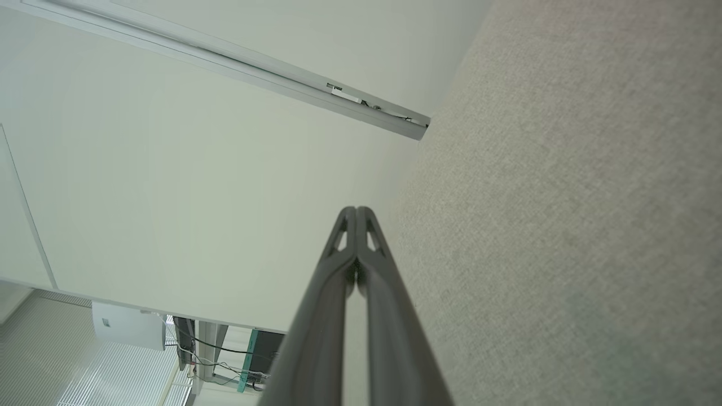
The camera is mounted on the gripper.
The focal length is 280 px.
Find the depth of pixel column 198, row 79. Estimated at 61.7 cm.
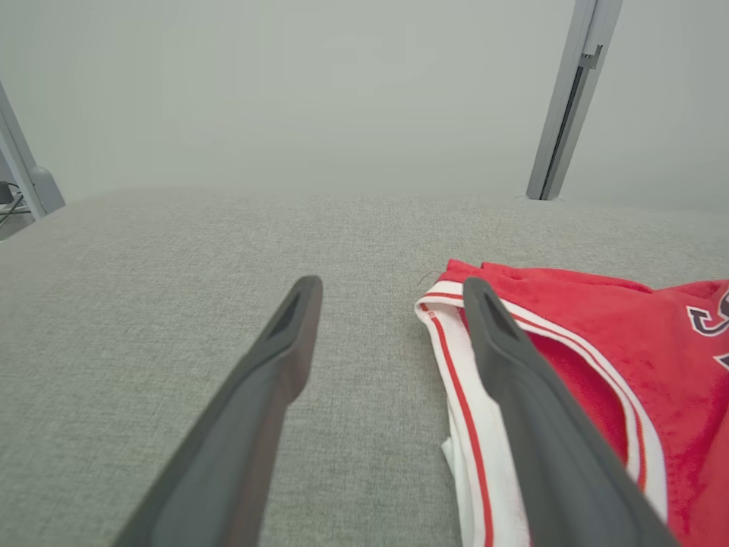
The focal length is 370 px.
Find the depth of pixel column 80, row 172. Estimated at 81.3 cm.
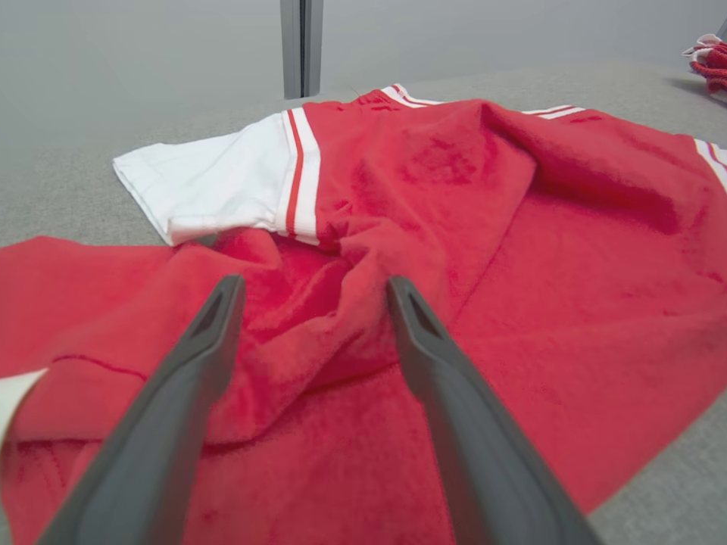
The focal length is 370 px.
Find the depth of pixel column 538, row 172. Estimated at 21.0 cm.
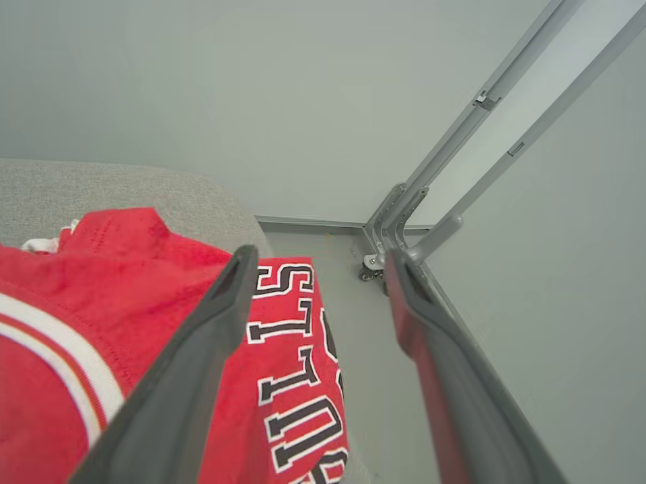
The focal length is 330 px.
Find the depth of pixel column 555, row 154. Estimated at 63.2 cm.
